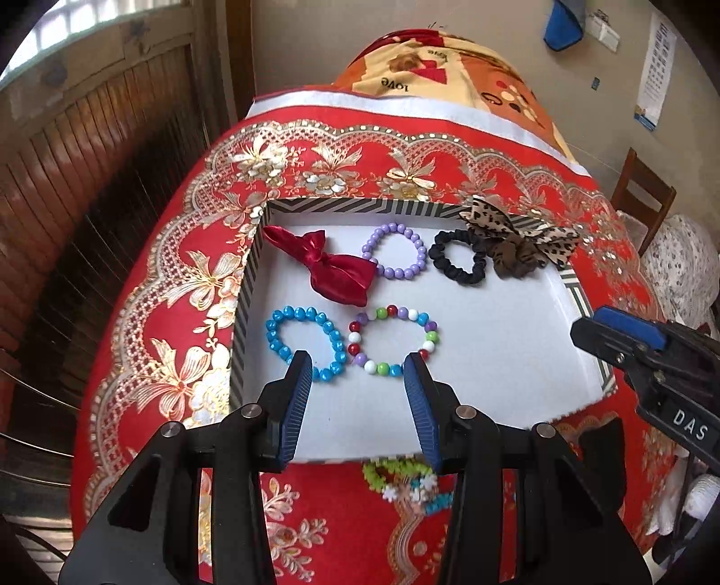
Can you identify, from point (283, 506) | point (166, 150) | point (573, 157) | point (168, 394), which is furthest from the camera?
point (573, 157)

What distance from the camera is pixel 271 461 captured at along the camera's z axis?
0.210ft

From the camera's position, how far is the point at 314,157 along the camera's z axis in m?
0.351

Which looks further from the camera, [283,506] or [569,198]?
[569,198]

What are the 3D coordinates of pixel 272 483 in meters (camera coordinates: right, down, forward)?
(-0.058, 0.131, 0.155)

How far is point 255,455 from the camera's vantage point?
2.53 inches

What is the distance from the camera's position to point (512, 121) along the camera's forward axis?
38.8 centimetres

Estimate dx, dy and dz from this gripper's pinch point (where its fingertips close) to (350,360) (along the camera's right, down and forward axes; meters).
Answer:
(-0.005, 0.015, 0.077)

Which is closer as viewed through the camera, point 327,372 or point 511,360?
point 327,372

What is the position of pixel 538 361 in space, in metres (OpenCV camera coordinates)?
(0.173, 0.063, 0.218)

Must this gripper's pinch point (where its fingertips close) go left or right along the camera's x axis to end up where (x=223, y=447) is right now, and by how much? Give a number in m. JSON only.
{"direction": "left", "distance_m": 0.036}

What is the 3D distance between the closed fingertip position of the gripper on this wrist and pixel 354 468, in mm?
93

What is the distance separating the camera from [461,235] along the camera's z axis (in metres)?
0.275

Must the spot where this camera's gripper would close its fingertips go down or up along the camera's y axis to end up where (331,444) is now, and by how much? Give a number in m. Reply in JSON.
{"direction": "down", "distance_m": 0.069}

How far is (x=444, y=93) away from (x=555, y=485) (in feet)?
1.801

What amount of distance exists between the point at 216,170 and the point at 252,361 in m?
0.296

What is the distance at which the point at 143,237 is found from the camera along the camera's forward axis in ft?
1.250

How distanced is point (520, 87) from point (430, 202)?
1.906ft

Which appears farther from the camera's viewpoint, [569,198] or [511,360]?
[569,198]

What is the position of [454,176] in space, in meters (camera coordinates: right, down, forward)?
(0.143, -0.174, 0.363)

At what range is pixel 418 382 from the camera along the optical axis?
0.319 feet

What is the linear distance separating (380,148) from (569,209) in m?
0.354

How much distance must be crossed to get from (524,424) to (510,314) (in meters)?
0.109

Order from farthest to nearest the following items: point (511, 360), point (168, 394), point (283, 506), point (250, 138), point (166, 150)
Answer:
point (166, 150) → point (250, 138) → point (511, 360) → point (168, 394) → point (283, 506)

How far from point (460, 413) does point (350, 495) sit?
13.3 cm

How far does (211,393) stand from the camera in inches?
7.25

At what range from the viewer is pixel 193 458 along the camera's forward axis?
63 millimetres
